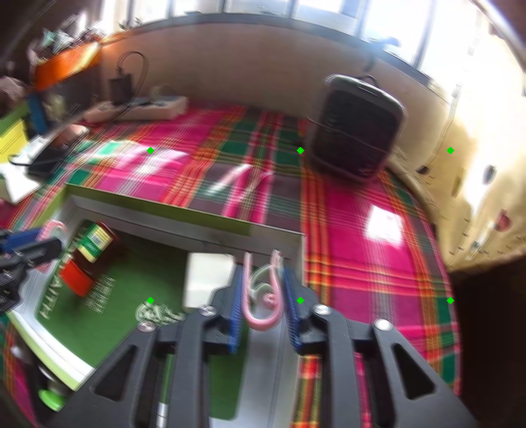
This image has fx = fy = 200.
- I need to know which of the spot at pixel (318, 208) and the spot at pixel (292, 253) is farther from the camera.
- the spot at pixel (318, 208)
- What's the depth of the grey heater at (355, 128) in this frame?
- 8.1 inches
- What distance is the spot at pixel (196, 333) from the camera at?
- 2.5 inches
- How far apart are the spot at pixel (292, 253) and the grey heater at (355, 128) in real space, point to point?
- 6.7 inches
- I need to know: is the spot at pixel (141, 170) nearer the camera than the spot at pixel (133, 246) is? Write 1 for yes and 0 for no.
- 0
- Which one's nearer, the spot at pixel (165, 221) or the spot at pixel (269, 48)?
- the spot at pixel (165, 221)
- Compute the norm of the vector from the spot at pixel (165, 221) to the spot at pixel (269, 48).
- 14.8 inches
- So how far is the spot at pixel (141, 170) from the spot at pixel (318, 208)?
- 8.3 inches
